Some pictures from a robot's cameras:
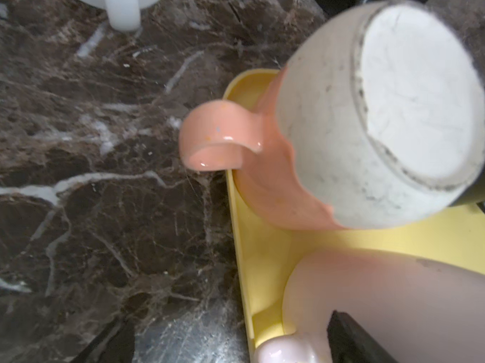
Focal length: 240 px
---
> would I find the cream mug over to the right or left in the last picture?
right
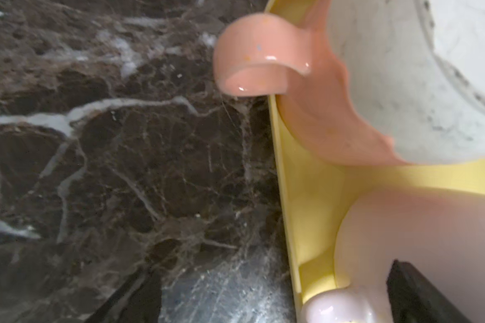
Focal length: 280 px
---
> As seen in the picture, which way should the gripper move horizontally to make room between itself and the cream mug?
left
